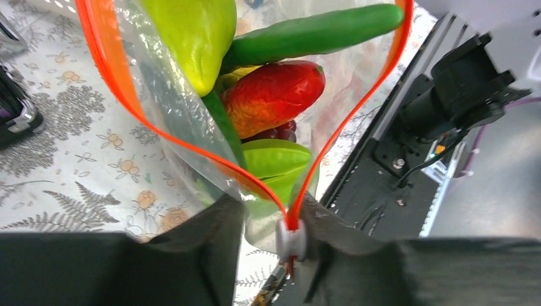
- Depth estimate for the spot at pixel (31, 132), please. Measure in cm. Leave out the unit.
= 27.6
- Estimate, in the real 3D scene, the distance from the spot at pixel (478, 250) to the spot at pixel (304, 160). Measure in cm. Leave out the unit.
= 16.9
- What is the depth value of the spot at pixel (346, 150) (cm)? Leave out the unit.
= 37.5
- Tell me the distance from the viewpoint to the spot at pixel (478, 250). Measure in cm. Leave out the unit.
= 3.3
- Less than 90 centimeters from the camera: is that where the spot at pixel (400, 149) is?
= yes
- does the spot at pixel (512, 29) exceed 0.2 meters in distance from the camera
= yes
